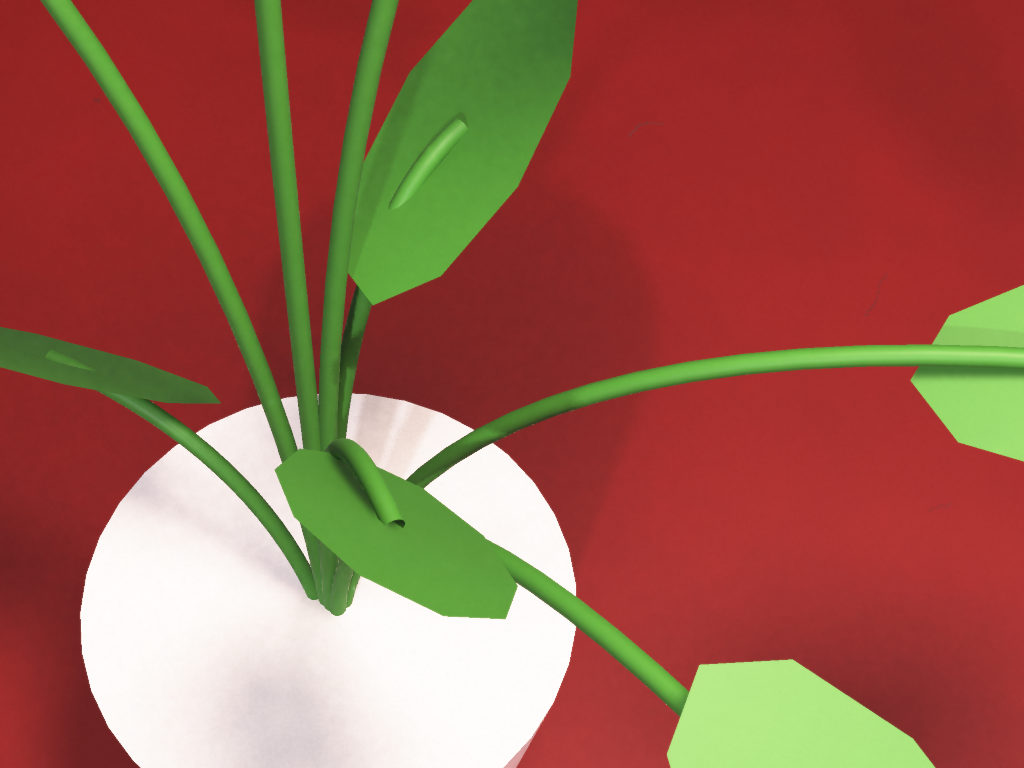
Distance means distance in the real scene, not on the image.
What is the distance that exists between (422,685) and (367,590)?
0.091 feet

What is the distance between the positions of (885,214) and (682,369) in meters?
0.320

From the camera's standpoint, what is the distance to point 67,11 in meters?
0.294

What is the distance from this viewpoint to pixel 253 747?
424mm

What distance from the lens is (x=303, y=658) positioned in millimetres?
436

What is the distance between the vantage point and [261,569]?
0.449 meters

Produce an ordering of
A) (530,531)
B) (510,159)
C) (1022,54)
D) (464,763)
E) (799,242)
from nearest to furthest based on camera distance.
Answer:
(510,159) → (464,763) → (530,531) → (799,242) → (1022,54)

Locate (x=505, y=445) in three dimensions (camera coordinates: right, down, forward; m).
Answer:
(-0.002, 0.019, 0.593)

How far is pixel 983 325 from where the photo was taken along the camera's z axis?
342 mm

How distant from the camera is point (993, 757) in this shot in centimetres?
53.9

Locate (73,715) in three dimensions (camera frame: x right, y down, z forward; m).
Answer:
(-0.126, 0.095, 0.539)

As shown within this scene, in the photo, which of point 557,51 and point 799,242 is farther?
point 799,242

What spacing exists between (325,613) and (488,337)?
0.189 meters

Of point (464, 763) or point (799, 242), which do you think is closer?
point (464, 763)

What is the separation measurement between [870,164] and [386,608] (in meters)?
0.296

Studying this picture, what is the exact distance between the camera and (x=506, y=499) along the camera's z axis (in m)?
0.461

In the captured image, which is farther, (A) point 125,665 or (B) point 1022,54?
(B) point 1022,54

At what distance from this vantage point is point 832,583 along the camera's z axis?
56.9 centimetres

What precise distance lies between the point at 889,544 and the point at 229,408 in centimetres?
21.0

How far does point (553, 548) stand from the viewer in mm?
454

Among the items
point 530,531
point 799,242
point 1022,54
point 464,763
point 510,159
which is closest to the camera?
point 510,159

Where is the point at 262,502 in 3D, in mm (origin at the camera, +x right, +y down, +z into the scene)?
(-56, 26, 420)
